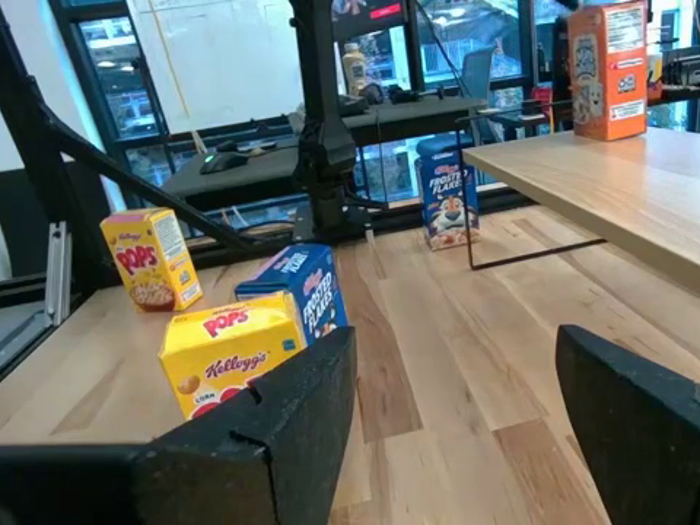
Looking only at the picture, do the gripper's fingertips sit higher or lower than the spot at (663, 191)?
lower
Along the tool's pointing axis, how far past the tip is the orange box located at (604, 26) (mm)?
372 mm
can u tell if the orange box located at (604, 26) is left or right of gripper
right
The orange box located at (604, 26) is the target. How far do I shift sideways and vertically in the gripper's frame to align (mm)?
right by 155 mm, then up by 105 mm
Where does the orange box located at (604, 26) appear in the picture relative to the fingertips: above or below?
above
